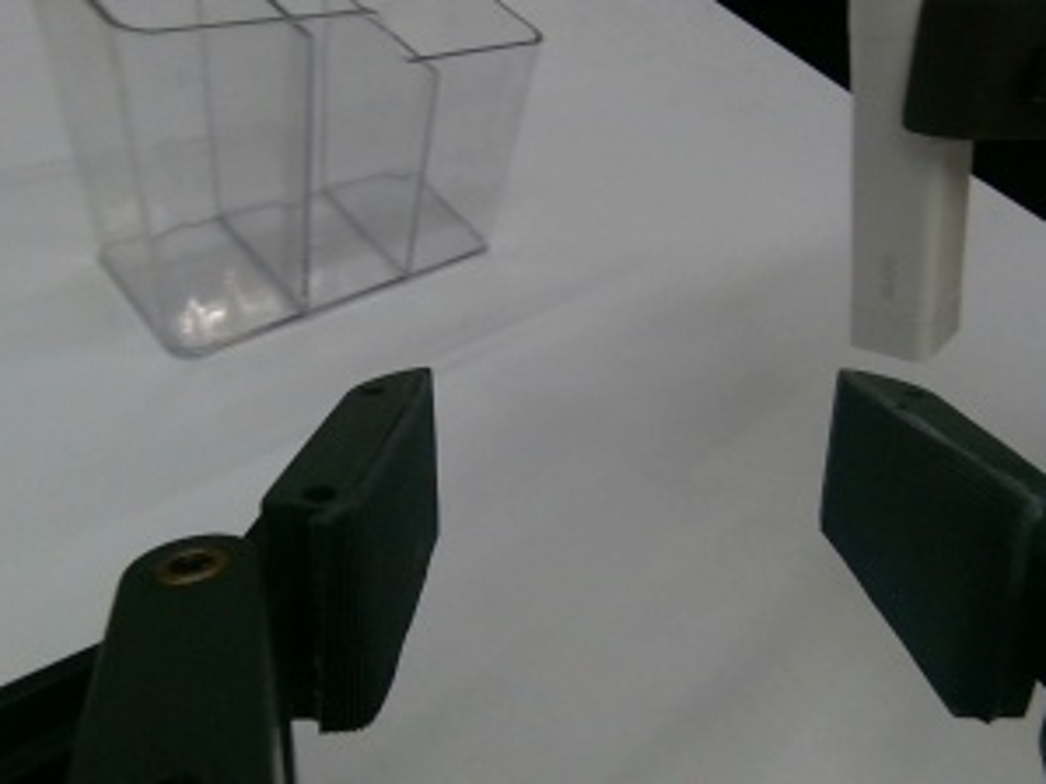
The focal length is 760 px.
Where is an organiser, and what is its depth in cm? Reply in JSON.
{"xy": [292, 127], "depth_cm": 19.9}
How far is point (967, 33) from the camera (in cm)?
12.9
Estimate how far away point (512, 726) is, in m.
0.192
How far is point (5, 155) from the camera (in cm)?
26.7
